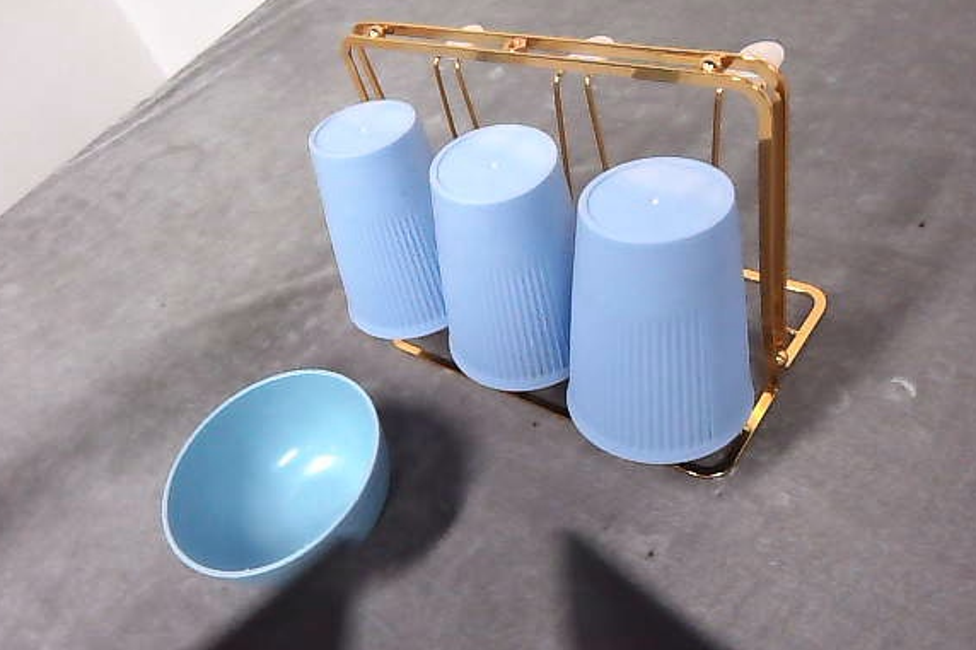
Can you tell me if the bowl seen at <282, 475> is too wide for a gripper that opens to 20 cm? Write 1 for yes and 0 for no.
0
Using the cup as the anchor, say whether the bowl seen at <282, 475> is right or left of it in the image.
Left.
Which direction on screen, down or up, brings the bowl seen at <282, 475> to the cup?
Up.
